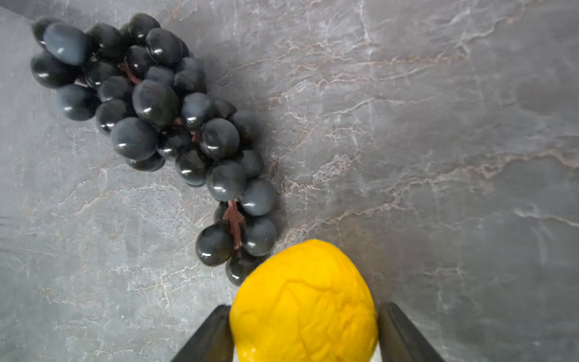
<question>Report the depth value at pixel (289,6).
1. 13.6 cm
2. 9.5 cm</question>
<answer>1</answer>
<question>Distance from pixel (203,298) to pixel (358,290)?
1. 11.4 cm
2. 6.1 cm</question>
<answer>1</answer>
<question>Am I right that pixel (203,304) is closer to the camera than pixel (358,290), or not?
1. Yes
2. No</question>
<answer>2</answer>
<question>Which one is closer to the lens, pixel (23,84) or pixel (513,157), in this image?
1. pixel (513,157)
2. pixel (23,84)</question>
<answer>1</answer>
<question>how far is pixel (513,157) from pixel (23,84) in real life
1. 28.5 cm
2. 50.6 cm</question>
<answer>2</answer>
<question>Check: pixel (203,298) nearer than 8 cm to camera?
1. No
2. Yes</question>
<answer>1</answer>
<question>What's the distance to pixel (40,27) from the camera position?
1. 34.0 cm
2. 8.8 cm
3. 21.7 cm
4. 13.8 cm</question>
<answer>4</answer>
